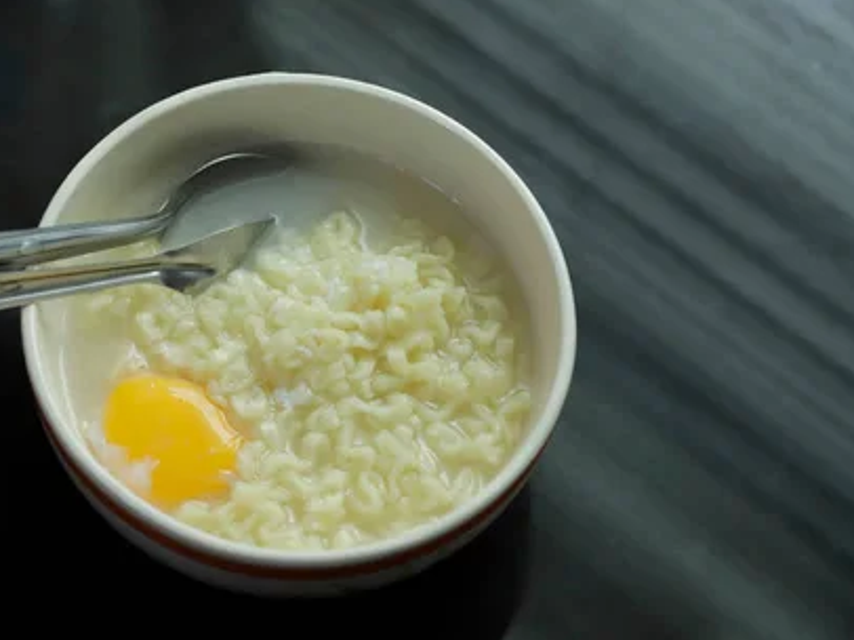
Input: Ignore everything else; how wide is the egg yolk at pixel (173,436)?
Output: 1.4 in
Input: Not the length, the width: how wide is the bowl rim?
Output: 6.0 in
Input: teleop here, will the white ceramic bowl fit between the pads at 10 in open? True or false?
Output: true
